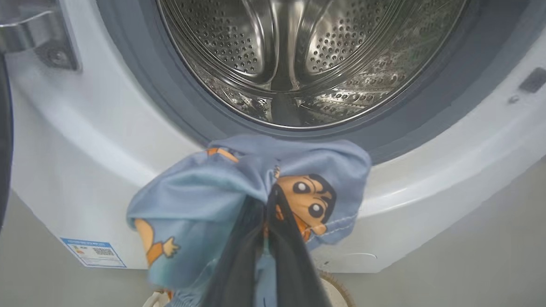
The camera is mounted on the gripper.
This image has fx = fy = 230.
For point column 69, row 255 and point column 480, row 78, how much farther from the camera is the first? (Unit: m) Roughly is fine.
0.21
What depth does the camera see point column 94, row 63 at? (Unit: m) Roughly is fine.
0.16
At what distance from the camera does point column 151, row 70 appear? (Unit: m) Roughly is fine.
0.17
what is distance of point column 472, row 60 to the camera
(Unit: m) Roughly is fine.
0.20
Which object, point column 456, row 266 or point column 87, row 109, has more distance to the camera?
point column 456, row 266
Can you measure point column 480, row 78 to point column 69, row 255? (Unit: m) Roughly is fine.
0.64
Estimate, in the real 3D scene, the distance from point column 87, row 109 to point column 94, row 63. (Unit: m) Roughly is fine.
0.04
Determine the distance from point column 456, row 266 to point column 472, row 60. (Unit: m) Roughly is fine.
0.60
